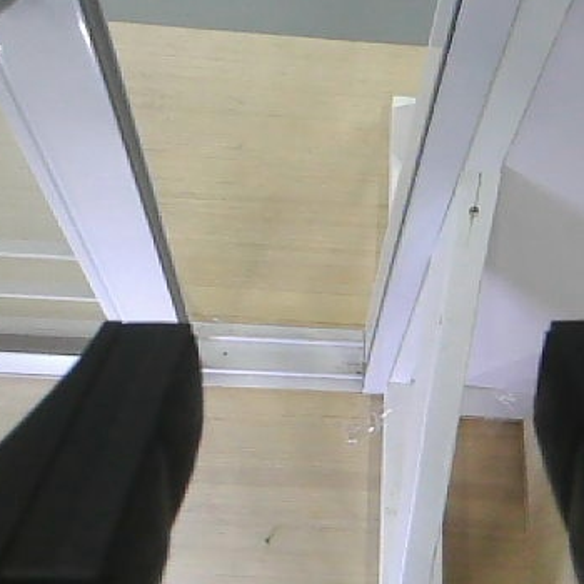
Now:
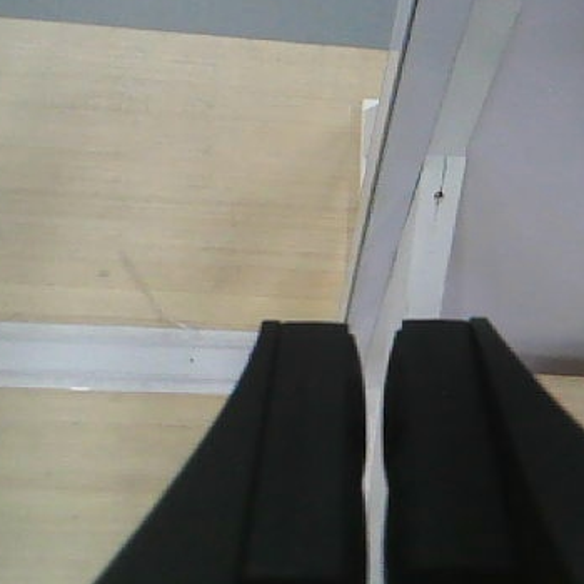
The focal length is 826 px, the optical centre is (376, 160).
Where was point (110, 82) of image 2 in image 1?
[143, 79]
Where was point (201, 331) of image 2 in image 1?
[233, 327]
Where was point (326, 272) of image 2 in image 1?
[356, 270]
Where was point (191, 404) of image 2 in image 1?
[225, 397]
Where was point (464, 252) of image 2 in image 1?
[497, 261]
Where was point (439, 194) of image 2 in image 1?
[474, 209]
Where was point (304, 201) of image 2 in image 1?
[334, 198]
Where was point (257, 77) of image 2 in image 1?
[288, 73]
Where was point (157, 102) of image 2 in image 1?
[189, 99]
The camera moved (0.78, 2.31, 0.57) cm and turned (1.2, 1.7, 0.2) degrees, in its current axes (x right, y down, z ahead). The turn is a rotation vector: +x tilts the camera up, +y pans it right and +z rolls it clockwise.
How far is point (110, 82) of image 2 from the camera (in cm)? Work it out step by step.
Match in image 1: (143, 79)
Lens distortion: small
Without the rotation = (143, 79) rotated by (-1.2, -1.7, -0.2) degrees = (117, 97)
Shift in y = 97 - 82 = 15 px
Pixels from centre = 97 - 160 = -63 px
Depth = (focal length * move down - pixels from centre * move ahead) / shift = (826 * 2.31 - (-63) * 0.57) / 15 = (1908.06 - (-35.91)) / 15 = 1943.97 / 15 = 129.6 cm
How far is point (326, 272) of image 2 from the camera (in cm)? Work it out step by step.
Match in image 1: (356, 270)
Lens distortion: small
Without the rotation = (356, 270) rotated by (-1.2, -1.7, -0.2) degrees = (332, 288)
Shift in y = 288 - 272 = 16 px
Pixels from centre = 288 - 160 = 128 px
Depth = (focal length * move down - pixels from centre * move ahead) / shift = (826 * 2.31 - 128 * 0.57) / 16 = (1908.06 - 72.96) / 16 = 1835.1 / 16 = 114.7 cm
